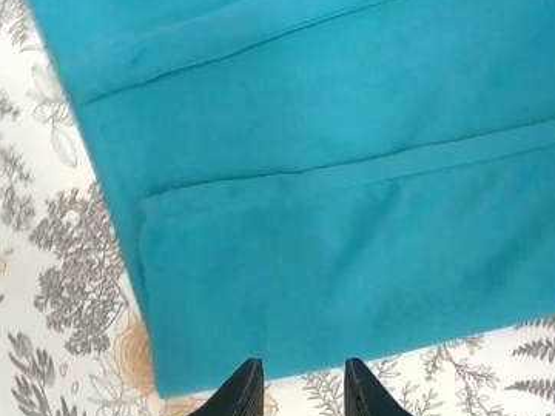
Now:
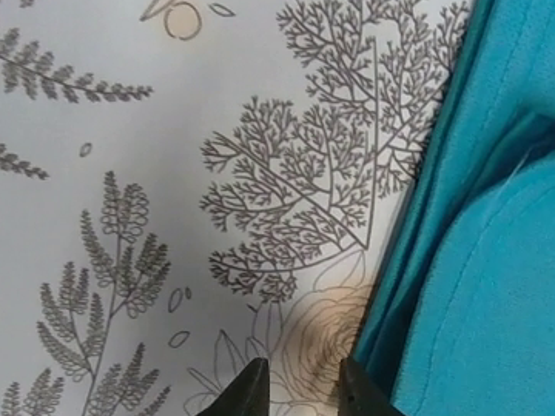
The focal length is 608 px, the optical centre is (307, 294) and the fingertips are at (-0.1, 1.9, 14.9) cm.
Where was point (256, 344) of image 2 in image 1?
[109, 373]
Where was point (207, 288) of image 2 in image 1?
[72, 359]
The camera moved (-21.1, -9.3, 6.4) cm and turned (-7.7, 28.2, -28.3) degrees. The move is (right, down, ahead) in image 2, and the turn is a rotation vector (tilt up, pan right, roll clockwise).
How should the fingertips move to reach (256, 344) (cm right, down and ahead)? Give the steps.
Same point in image 1: (109, 373)
Lens distortion: small
Corrected for the turn = (109, 373) rotated by (7.7, -28.2, 28.3) degrees = (-313, 71)
Shift in x = -313 - 256 = -569 px
Pixels from centre = -313 - 307 = -620 px
Depth = (focal length * move right - pixels from centre * move ahead) / shift = (608 * (-21.1) - (-620) * 6.4) / (-569) = (-12828.8 - (-3968)) / (-569) = -8860.8 / (-569) = 15.6 cm
Right of the camera = (x - centre x) * depth / focal length = (256 - 307) * 15.6 / 608 = -1.3 cm
Down from the camera = (y - centre y) * depth / focal length = (344 - 294) * 15.6 / 608 = 1.3 cm
From the fingertips = (right, down, depth) - fingertips = (-1.3, 1.3, 15.6) - (-0.1, 1.9, 14.9) = (-1.2, -0.6, 0.7) cm
Between the fingers? maybe
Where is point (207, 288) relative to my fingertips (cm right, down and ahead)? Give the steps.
Same point in image 1: (72, 359)
Lens distortion: small
Corrected for the turn = (72, 359) rotated by (7.7, -28.2, 28.3) degrees = (-371, 21)
Shift in x = -371 - 207 = -578 px
Pixels from centre = -371 - 307 = -678 px
Depth = (focal length * move right - pixels from centre * move ahead) / shift = (608 * (-21.1) - (-678) * 6.4) / (-578) = (-12828.8 - (-4339.2)) / (-578) = -8489.6 / (-578) = 14.7 cm
Right of the camera = (x - centre x) * depth / focal length = (207 - 307) * 14.7 / 608 = -2.4 cm
Down from the camera = (y - centre y) * depth / focal length = (288 - 294) * 14.7 / 608 = -0.1 cm
From the fingertips = (right, down, depth) - fingertips = (-2.4, -0.1, 14.7) - (-0.1, 1.9, 14.9) = (-2.3, -2.0, -0.2) cm
Between the fingers? maybe
